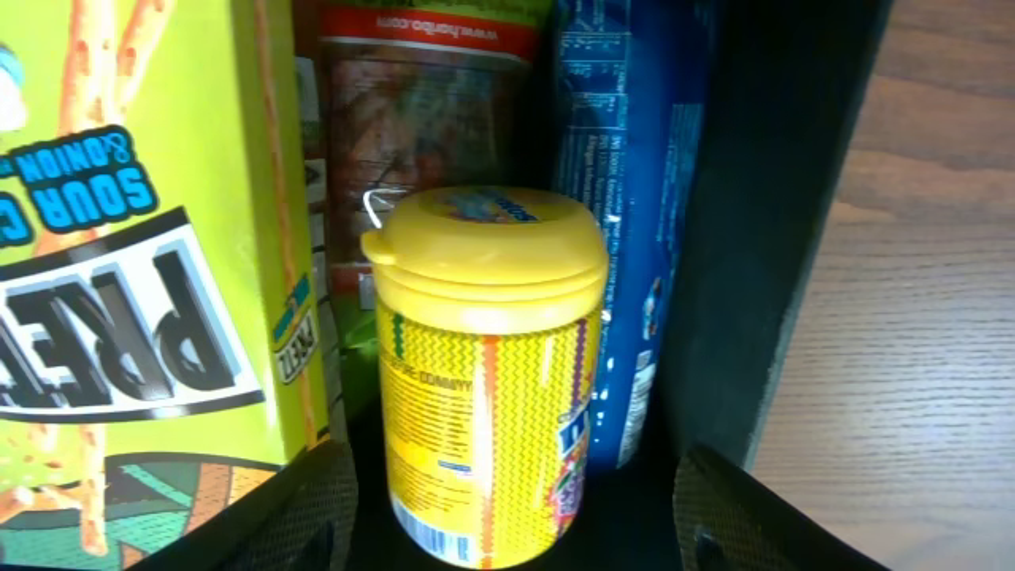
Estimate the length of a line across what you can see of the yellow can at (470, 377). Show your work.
Real span ≈ 5.0 cm
Opposite edges: (383, 387), (594, 365)
Apparent span = √((594 − 383)² + (387 − 365)²) = 212 px
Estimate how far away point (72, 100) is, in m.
0.083
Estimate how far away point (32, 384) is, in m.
0.101
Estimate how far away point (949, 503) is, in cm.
27.1
